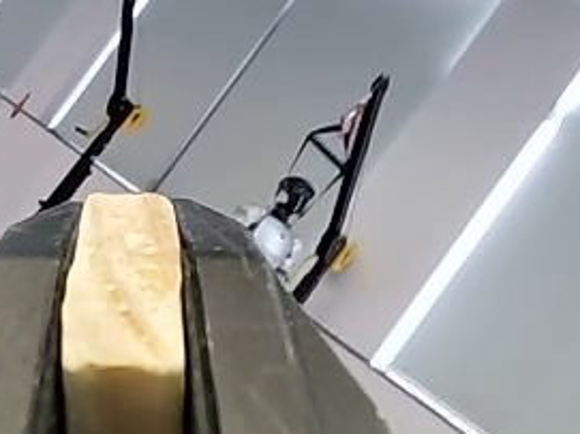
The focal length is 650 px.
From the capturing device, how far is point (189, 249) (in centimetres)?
7.7

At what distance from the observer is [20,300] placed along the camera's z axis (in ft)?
0.213

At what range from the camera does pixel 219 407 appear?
0.192 ft

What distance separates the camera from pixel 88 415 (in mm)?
63

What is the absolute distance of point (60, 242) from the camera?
0.245 feet

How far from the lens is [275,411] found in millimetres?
59

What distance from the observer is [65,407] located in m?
0.062

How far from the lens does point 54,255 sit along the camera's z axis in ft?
0.238

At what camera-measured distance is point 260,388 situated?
61mm
